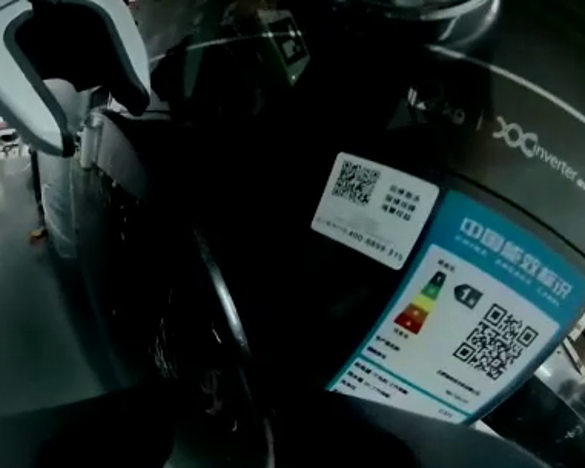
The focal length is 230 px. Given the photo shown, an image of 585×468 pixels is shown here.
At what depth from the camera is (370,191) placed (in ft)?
0.307

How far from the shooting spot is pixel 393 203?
90 millimetres

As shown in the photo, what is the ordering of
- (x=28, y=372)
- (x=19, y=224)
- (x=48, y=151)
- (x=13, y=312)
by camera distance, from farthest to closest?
(x=19, y=224) → (x=13, y=312) → (x=28, y=372) → (x=48, y=151)

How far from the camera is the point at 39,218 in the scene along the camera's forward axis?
3.078 ft

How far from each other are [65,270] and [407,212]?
1137 mm

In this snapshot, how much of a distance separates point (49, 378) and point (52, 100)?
805 millimetres

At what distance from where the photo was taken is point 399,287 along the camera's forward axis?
9.2 cm

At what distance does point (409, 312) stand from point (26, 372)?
36.88 inches

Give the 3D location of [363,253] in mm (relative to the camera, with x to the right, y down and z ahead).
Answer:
(29, 8, 97)

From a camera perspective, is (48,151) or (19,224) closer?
(48,151)

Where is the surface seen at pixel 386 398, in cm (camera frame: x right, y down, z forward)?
(4.9, 7.5, 9.6)

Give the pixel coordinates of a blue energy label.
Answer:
[482, 315]

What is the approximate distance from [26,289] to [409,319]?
3.995ft

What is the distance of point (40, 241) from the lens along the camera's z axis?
783mm

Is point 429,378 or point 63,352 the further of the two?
point 63,352

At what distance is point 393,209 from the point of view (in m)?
0.090

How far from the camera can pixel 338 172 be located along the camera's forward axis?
0.098 metres

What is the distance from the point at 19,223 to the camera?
0.829 meters
